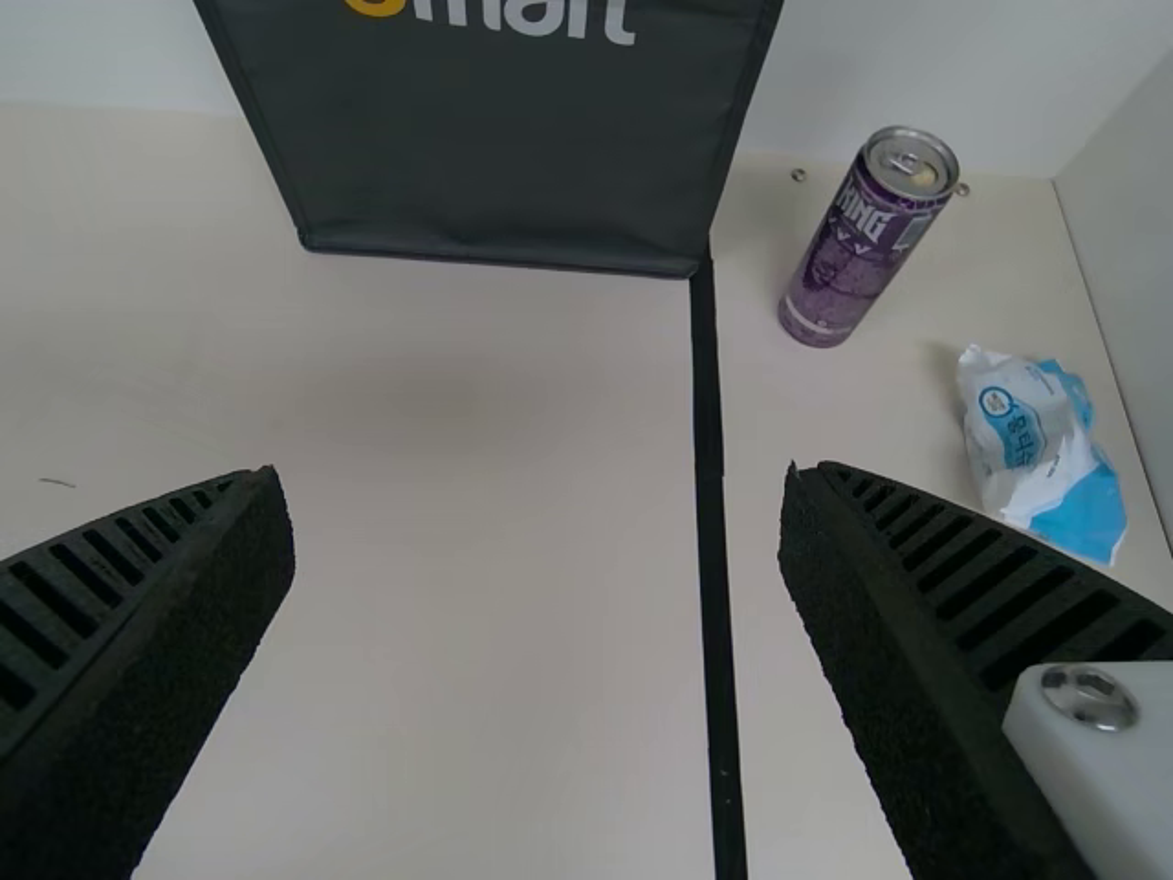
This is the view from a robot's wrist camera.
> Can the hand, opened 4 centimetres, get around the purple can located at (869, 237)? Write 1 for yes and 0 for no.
0
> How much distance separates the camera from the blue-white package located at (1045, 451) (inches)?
17.1 inches
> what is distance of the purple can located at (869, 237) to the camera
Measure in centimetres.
41.6 centimetres
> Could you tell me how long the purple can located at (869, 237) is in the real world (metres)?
0.154 metres
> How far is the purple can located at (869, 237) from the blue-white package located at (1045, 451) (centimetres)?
17.1 centimetres
